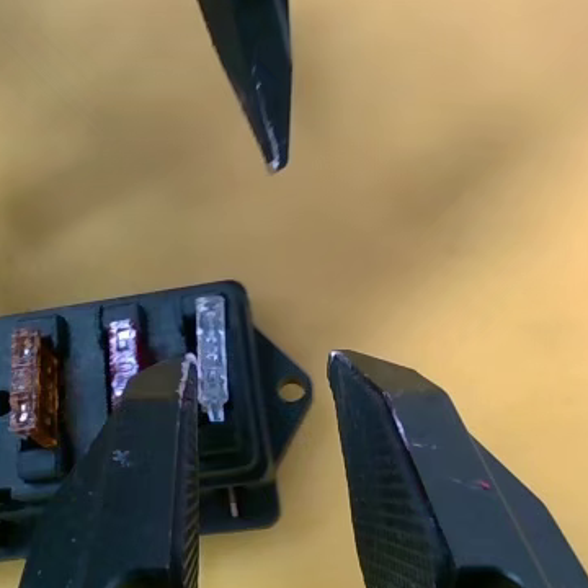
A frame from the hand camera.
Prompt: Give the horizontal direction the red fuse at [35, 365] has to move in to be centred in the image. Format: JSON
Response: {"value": "right"}

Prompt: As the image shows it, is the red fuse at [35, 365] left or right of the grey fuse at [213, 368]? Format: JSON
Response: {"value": "left"}

